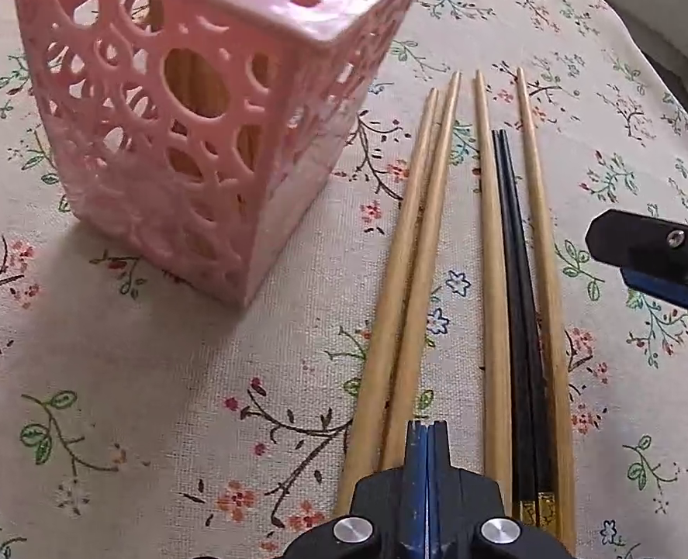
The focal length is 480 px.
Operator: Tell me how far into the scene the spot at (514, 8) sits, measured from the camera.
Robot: 27.2 centimeters
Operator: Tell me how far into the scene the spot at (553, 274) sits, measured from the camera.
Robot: 17.3 centimeters
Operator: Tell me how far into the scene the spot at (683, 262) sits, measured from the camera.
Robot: 10.7 centimeters
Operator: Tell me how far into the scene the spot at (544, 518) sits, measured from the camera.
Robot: 12.7 centimeters
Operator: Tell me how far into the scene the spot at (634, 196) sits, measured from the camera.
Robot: 22.1 centimeters
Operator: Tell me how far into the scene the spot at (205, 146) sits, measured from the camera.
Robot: 8.5 centimeters
